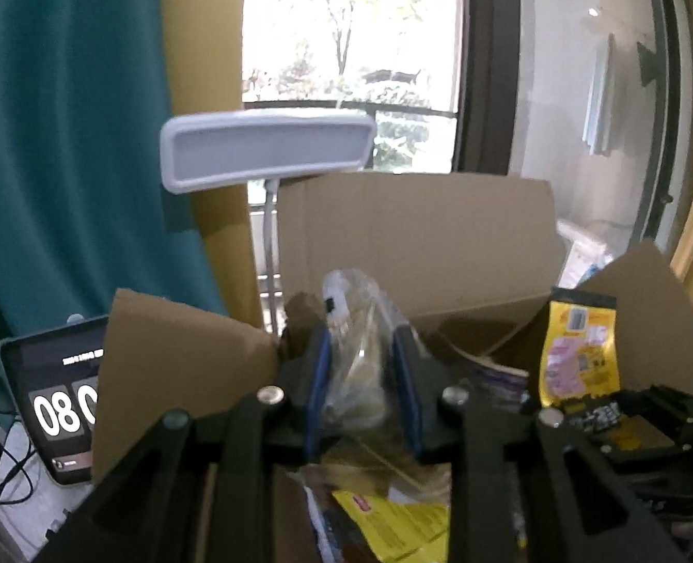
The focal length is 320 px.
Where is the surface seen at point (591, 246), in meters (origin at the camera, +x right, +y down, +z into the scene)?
(1.380, -0.173, 1.398)

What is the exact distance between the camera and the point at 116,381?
0.116m

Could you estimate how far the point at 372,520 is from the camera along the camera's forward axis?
14.5cm

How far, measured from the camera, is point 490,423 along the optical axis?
6.8cm

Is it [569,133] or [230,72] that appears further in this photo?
[569,133]

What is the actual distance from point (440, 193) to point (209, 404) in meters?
0.224

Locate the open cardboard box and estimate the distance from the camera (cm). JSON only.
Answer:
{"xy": [411, 233], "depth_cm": 24.1}

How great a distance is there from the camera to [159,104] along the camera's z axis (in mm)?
166

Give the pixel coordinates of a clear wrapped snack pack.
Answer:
(357, 337)

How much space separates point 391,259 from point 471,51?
0.359m

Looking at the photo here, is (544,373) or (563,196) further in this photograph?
(563,196)

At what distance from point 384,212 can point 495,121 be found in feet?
0.928

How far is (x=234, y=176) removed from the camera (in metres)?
0.180

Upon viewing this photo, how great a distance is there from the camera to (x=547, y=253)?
0.867ft

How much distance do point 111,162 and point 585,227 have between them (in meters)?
2.072

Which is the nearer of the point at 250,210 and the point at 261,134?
the point at 261,134

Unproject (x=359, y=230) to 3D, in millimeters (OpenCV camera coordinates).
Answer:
(9, -38, 234)

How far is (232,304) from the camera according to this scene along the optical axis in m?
0.302

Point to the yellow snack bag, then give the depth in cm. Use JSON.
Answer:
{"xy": [579, 353], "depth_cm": 17.2}

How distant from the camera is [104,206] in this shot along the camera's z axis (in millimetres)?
221
